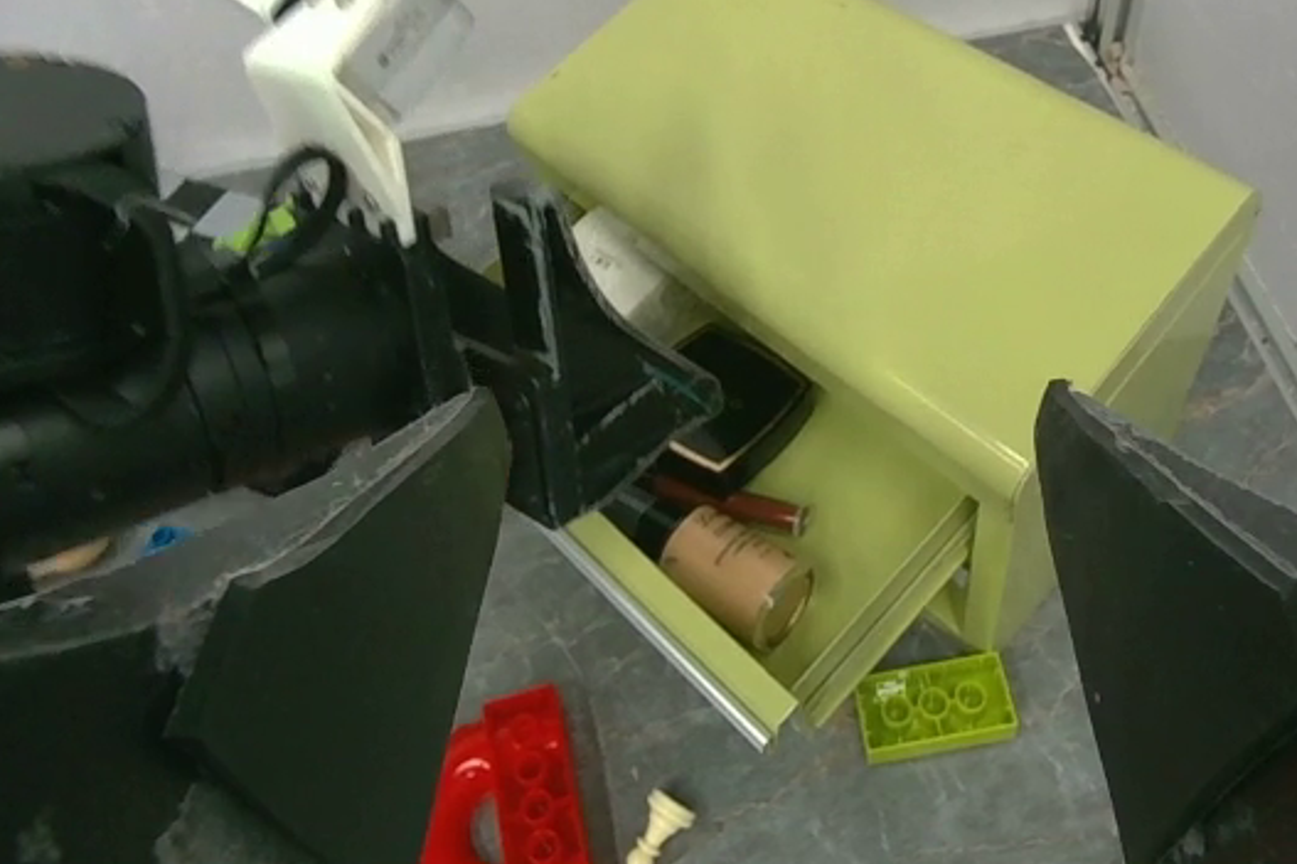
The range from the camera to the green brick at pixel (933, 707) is 18.0 in.
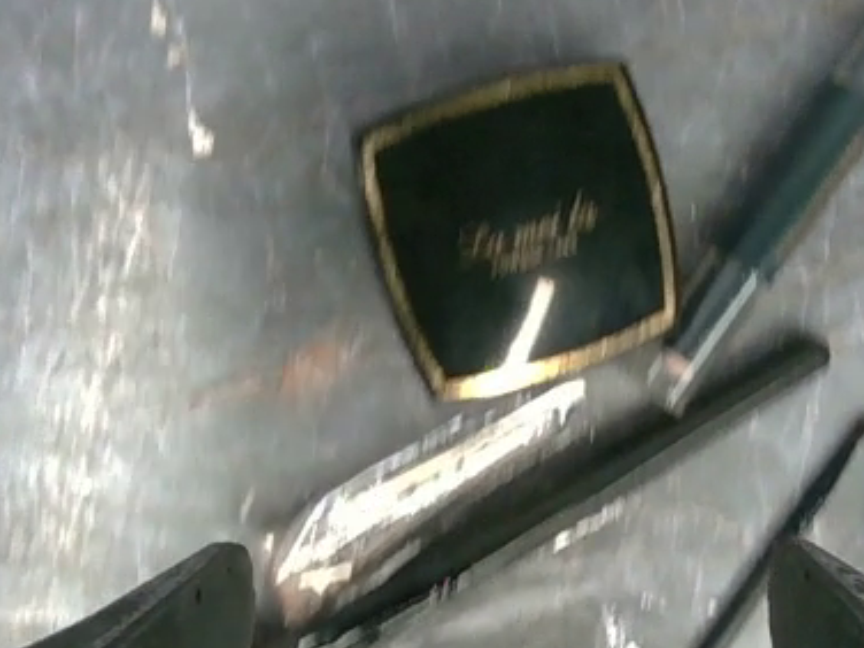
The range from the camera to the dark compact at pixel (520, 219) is 8.5 in.
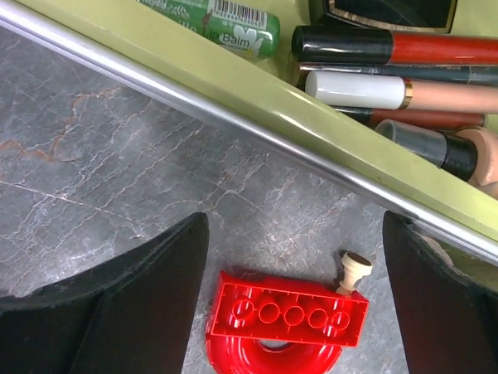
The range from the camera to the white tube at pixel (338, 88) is 5.4 in.
